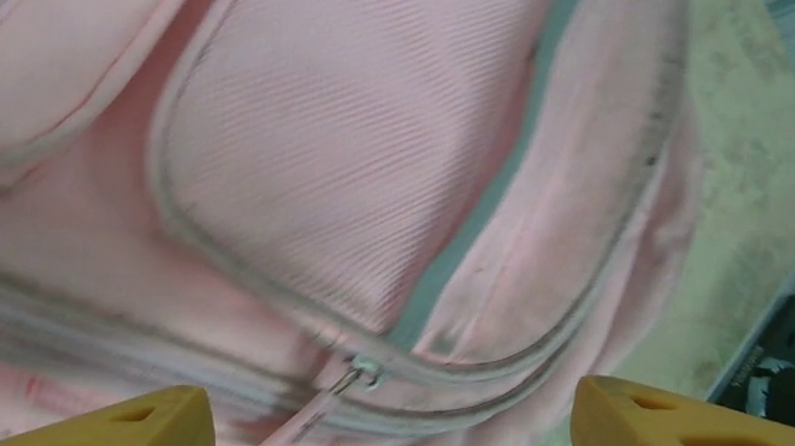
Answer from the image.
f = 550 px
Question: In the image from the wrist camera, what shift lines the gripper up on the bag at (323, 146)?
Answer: 1.9 centimeters left, 1.6 centimeters up.

